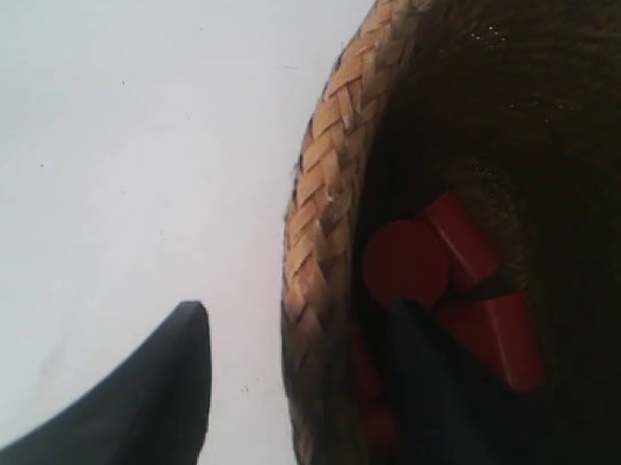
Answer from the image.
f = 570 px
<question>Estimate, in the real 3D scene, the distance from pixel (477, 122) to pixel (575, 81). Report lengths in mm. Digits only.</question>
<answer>63</answer>
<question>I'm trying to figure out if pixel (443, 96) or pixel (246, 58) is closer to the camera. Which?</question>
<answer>pixel (443, 96)</answer>
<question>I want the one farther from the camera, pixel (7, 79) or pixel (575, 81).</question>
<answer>pixel (7, 79)</answer>
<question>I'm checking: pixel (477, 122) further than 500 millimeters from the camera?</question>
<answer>No.</answer>
